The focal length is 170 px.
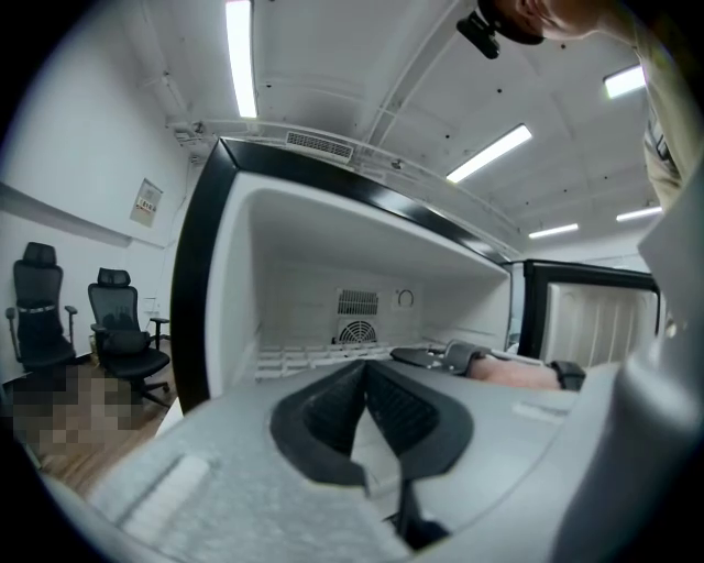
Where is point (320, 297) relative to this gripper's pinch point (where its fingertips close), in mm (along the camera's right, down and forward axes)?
(-70, -24, 178)

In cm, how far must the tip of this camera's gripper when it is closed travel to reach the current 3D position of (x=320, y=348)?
19.8

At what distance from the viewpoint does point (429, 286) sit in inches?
15.00

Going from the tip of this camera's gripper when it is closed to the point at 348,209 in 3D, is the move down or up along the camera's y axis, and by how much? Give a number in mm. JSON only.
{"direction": "up", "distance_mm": 101}

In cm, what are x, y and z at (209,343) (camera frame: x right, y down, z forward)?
(-7.7, 3.3, 6.8)

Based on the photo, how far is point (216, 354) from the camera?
69mm

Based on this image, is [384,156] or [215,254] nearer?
[215,254]

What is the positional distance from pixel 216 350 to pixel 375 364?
9.3 centimetres

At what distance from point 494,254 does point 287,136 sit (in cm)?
256.0

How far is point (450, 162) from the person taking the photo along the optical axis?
239.0 centimetres

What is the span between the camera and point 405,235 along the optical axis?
0.449ft

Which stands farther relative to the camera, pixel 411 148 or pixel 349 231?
pixel 411 148

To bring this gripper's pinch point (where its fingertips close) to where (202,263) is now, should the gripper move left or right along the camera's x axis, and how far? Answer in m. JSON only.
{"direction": "left", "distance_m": 0.087}

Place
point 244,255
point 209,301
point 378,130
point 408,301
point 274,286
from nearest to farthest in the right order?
1. point 209,301
2. point 244,255
3. point 274,286
4. point 408,301
5. point 378,130

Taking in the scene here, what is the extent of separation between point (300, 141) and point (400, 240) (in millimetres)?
2500

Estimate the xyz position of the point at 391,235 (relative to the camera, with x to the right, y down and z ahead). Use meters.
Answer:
(0.031, -0.039, 0.141)

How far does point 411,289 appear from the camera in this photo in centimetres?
38.5

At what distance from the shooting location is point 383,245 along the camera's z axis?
0.169m

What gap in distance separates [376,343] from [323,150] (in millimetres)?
2470

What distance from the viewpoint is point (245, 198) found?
7.9 centimetres

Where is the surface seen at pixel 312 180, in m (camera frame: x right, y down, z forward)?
(-0.027, -0.063, 0.093)

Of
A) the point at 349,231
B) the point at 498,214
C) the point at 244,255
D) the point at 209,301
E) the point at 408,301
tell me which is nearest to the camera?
the point at 209,301

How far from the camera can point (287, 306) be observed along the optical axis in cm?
26.2

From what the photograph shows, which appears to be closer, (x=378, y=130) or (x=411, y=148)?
(x=378, y=130)

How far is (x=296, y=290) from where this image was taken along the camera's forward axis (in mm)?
269

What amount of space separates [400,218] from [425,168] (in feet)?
8.789

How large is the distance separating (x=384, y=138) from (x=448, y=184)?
5.453 ft
